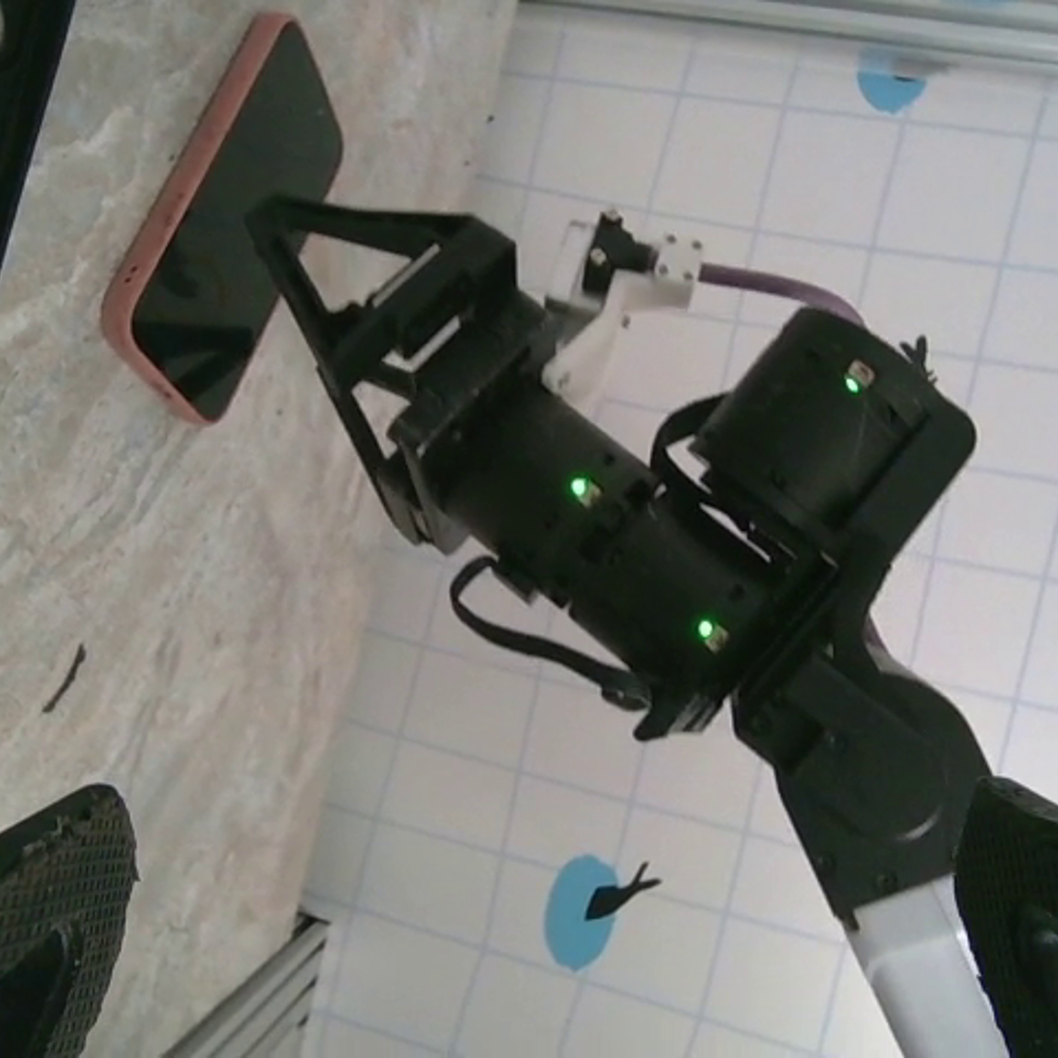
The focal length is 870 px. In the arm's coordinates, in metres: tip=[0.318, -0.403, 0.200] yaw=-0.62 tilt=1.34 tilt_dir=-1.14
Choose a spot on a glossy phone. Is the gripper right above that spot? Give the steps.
Glossy phone: at (190, 303)
Where the gripper would land: left of the image
Error right in the image ≈ 0.170 m
Error up in the image ≈ -0.107 m
Image right, in the arm's axes = (cos(yaw), sin(yaw)) = (cos(-0.62), sin(-0.62)) = (0.814, -0.581)
Image up, in the arm's axes = (-sin(yaw), cos(yaw)) = (0.581, 0.814)
Move = error right × image right + error up × image up = 0.170 × (0.814, -0.581) + (-0.107) × (0.581, 0.814) = (0.076, -0.186) m
Goal = tip + move = (0.318, -0.403) + (0.076, -0.186) = (0.394, -0.589) m
Length of the move = √(0.076² + (-0.186)²) = 0.201 m
Lined up (within 0.02 m)? 0.201 ≥ 0.02, so no
